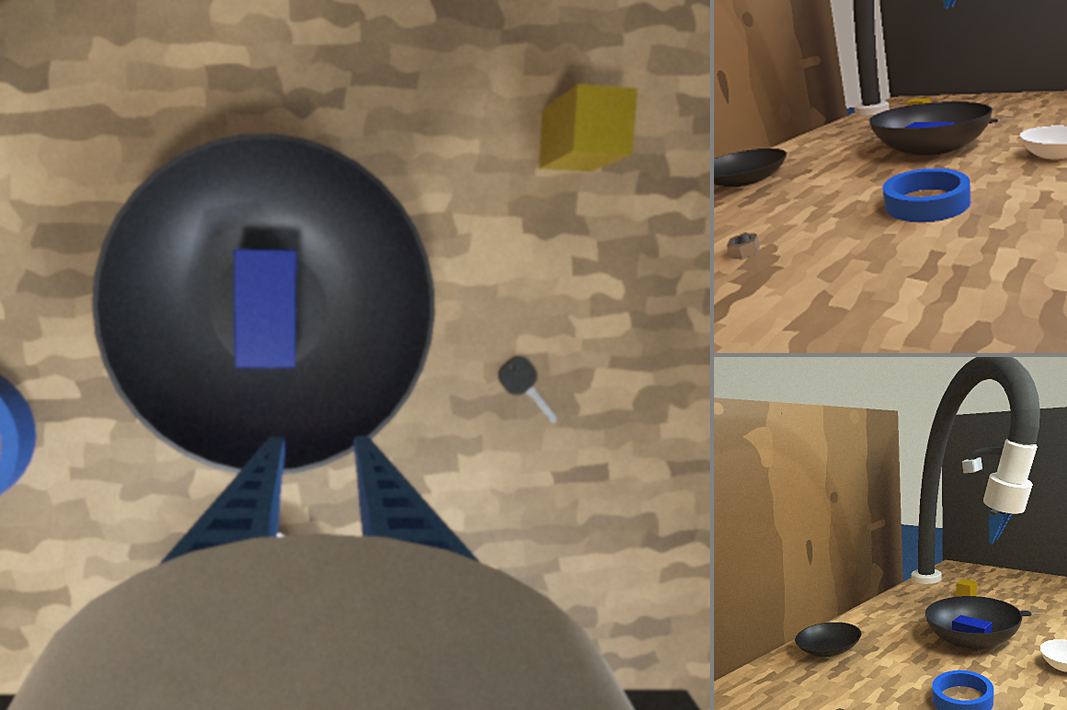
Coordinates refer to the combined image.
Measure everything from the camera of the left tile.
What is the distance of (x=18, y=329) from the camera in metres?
0.31

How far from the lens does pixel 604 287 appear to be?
37.7 centimetres

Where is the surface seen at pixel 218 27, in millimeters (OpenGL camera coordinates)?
(-88, 211, -313)

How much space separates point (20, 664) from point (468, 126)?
0.48 metres

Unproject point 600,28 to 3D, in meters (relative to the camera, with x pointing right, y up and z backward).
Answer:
(0.170, 0.228, -0.358)

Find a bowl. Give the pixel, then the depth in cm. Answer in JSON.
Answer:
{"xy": [190, 307], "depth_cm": 32.0}

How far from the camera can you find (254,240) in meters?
0.32

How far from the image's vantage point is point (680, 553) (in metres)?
0.41

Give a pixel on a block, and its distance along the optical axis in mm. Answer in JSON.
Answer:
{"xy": [265, 308], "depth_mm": 297}

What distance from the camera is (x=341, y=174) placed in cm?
29.3

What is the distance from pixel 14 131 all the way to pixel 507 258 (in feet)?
1.10

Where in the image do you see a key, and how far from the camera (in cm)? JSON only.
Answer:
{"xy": [522, 380], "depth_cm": 36.9}

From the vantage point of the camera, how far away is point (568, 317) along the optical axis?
37.4 cm

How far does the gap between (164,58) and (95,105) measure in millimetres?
53

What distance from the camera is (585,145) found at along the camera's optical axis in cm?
32.1

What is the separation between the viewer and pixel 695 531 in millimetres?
410

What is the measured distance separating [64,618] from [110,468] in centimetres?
11.2
